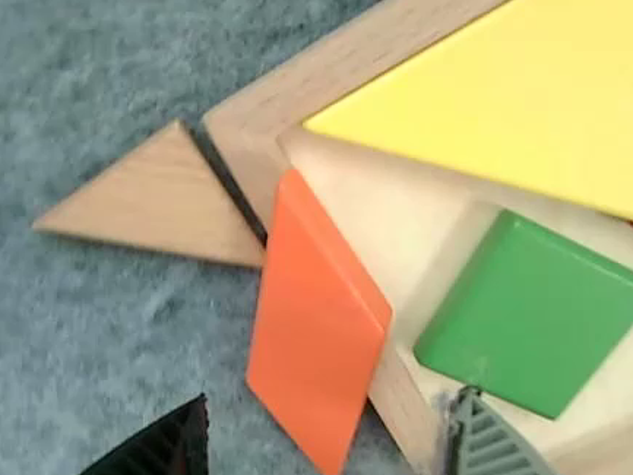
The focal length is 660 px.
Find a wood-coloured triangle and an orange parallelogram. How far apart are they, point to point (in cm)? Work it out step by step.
Wood-coloured triangle: at (158, 196), depth ~ 12.5 cm
Orange parallelogram: at (317, 322), depth ~ 12.8 cm
Difference in the image plane ~ 3.9 cm
Depth difference = 12.8 - 12.5 = 0.3 cm
Straight-line distance = sqrt(difference in the image plane**2 + depth difference**2) = sqrt(3.9**2 + 0.3**2) = 3.9 cm
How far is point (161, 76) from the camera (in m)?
0.12
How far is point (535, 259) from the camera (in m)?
0.13
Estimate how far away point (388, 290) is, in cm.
14.0
